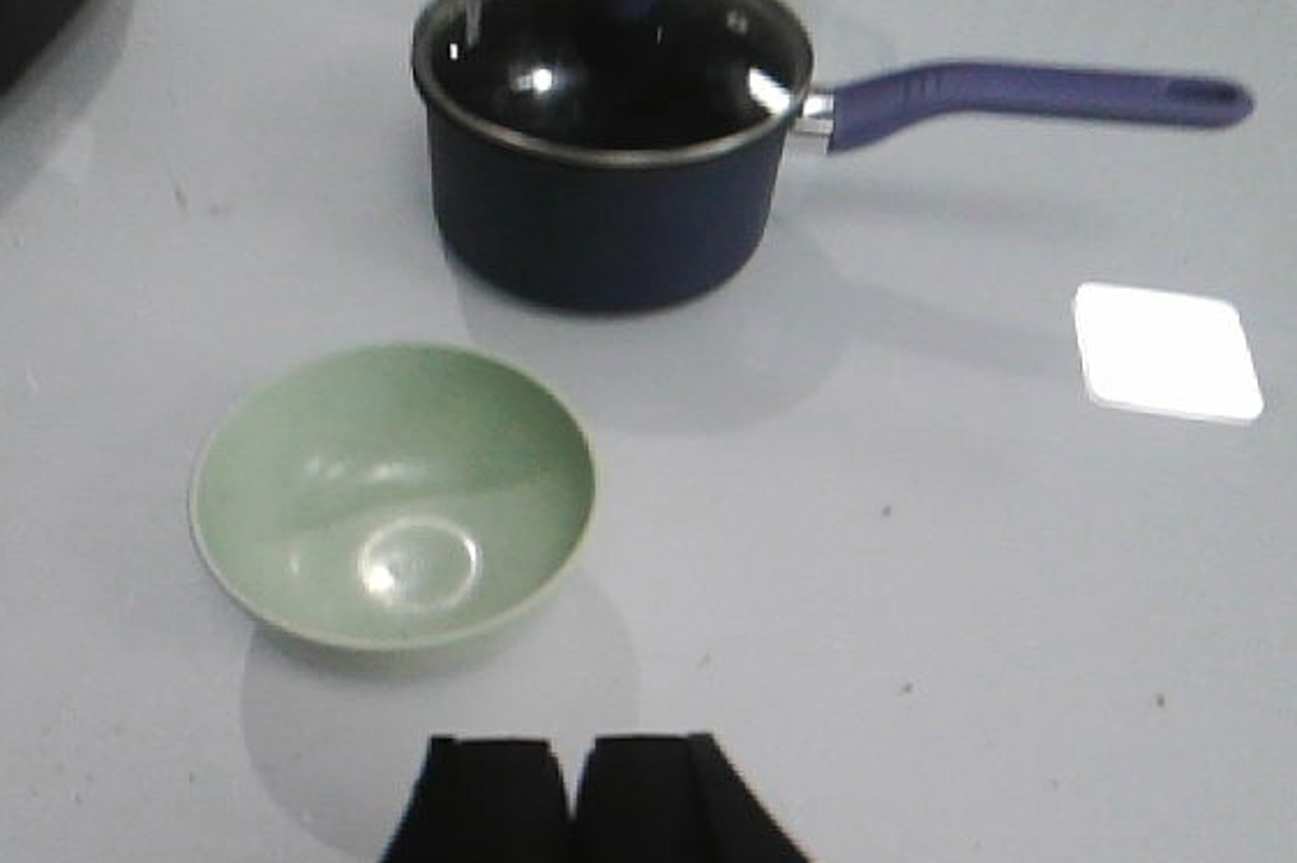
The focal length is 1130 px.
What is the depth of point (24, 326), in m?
0.50
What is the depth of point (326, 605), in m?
0.41
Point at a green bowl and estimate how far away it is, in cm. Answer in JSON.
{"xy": [391, 497], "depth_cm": 44.8}
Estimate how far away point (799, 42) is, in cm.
48.9
